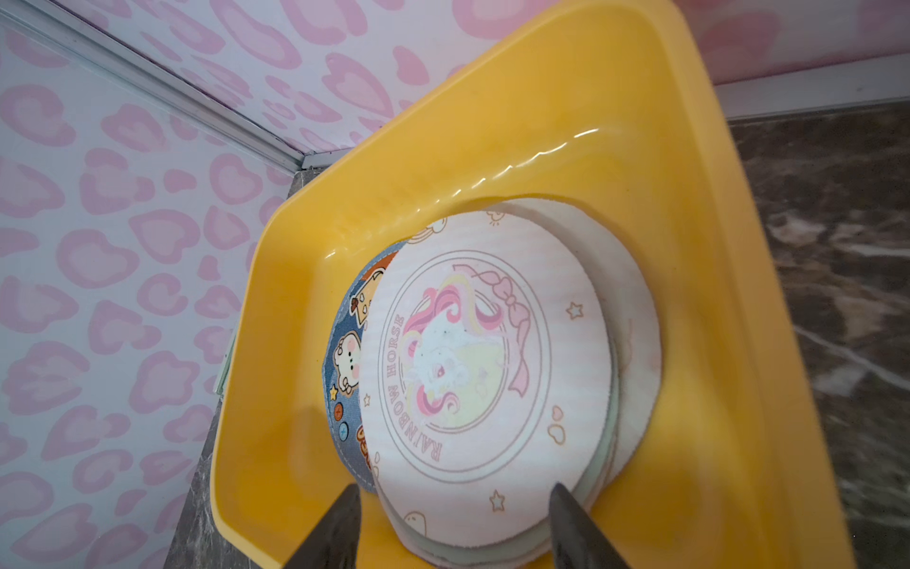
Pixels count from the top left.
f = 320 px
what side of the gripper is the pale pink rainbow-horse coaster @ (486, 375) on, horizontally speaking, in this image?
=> right
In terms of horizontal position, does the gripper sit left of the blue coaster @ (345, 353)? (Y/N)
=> N
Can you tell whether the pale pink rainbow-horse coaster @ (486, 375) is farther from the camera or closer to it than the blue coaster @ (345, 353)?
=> closer
